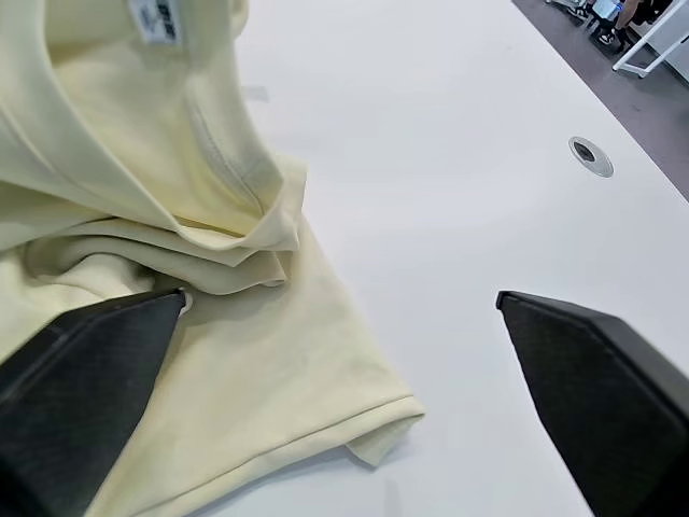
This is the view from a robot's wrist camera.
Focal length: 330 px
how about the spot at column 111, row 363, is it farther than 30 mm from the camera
Yes.
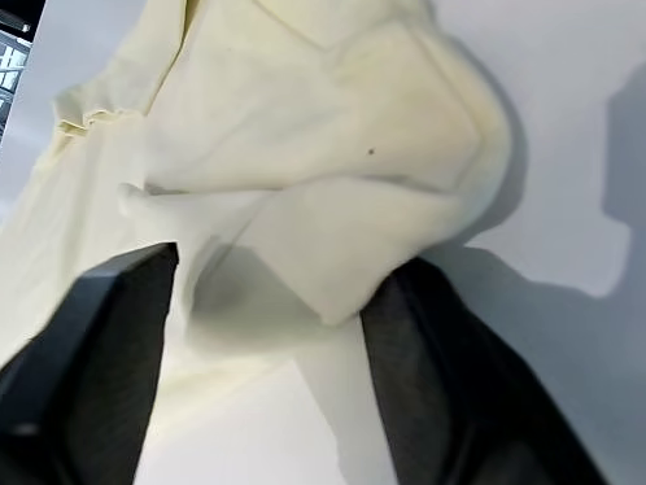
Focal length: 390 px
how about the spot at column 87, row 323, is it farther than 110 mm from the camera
No.
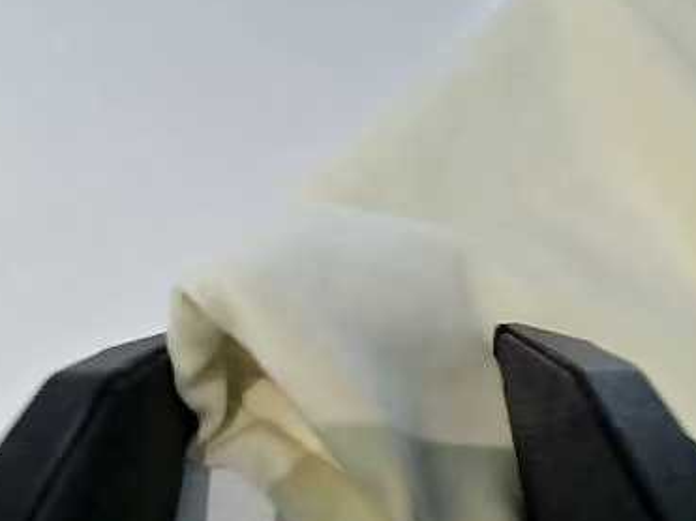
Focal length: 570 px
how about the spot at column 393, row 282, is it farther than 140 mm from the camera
No.
